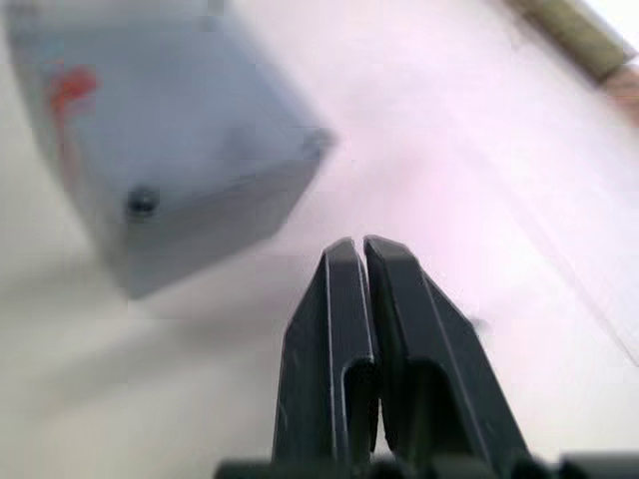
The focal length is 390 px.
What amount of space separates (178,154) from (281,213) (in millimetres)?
53

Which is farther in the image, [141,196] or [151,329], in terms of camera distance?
[151,329]

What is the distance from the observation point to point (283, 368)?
0.063m

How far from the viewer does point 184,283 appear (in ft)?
0.464

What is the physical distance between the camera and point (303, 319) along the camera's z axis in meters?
0.069

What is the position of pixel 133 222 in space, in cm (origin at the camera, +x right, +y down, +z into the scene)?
(-4.4, -0.4, 9.1)

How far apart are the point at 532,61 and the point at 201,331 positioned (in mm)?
425

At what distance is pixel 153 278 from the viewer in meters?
0.129

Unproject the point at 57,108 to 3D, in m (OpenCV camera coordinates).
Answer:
(-0.068, -0.033, 0.099)

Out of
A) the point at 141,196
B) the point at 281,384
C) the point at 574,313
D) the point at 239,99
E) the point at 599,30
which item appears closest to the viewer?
the point at 281,384

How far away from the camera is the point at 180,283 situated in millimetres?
141

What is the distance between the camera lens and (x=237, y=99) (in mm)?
126

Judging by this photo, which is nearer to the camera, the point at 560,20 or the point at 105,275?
the point at 105,275

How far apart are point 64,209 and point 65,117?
0.176 feet

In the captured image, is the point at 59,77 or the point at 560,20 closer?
the point at 59,77

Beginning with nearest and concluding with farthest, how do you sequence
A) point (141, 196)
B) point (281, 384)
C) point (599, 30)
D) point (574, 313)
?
point (281, 384) → point (141, 196) → point (574, 313) → point (599, 30)

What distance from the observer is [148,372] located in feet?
0.407

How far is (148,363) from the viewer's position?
0.411 feet

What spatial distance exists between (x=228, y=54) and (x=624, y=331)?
26.2 cm

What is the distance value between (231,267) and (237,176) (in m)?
0.051

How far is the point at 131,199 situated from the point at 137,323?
55mm

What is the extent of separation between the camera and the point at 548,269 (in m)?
0.233

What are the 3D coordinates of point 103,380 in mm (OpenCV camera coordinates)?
(-67, 44, 119)
